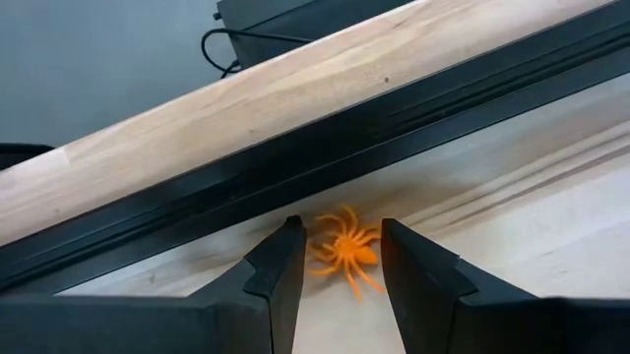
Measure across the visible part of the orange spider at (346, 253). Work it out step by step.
Real span: about 2.0 cm
Endpoints: (313, 255), (373, 252)
Apparent span = sqrt((373 - 313)^2 + (255 - 252)^2) = 60 px
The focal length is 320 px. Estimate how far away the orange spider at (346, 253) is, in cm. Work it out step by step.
Depth = focal length * real span / apparent span = 320 * 2.0 / 60 = 10.7 cm
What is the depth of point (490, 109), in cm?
9.9
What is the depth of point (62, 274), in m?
0.109
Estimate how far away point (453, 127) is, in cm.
10.1
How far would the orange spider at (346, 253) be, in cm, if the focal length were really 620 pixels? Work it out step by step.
Depth = focal length * real span / apparent span = 620 * 2.0 / 60 = 20.7 cm
